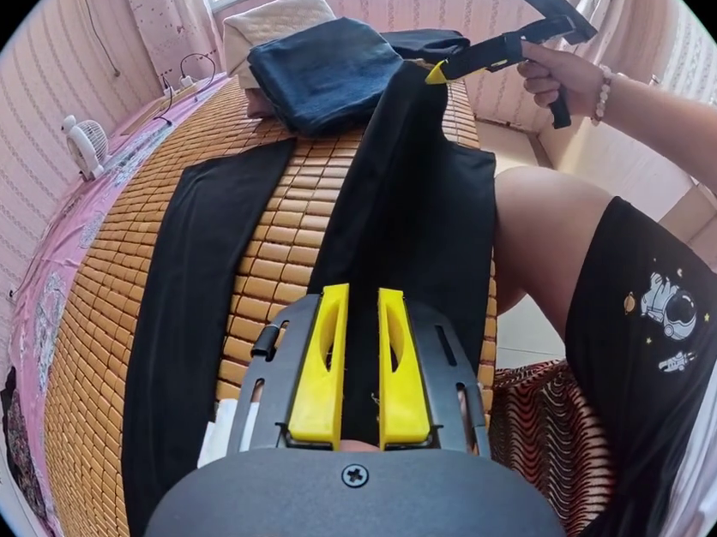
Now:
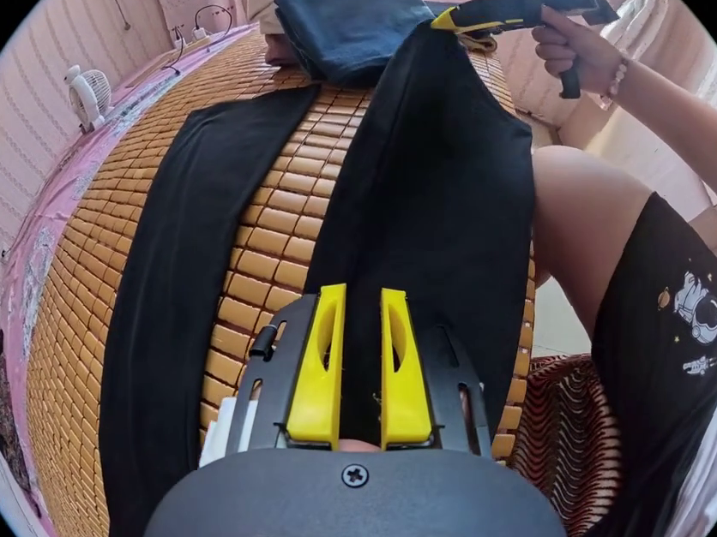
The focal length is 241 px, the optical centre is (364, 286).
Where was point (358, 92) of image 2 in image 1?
[331, 141]
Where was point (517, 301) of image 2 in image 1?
[481, 318]
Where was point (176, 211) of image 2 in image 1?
[181, 263]
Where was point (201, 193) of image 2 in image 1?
[201, 247]
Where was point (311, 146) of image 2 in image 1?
[291, 199]
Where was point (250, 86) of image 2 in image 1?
[236, 140]
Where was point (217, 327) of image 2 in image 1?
[223, 362]
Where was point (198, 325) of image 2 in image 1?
[207, 360]
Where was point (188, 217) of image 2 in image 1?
[192, 268]
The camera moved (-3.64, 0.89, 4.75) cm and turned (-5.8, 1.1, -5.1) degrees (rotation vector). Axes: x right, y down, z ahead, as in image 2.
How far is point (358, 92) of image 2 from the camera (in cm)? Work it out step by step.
Same point in image 1: (331, 141)
Lens distortion: too large to triangulate
Depth ≈ 35.0 cm
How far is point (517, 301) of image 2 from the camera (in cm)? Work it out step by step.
Same point in image 1: (481, 318)
Lens distortion: too large to triangulate
Depth ≈ 22.0 cm
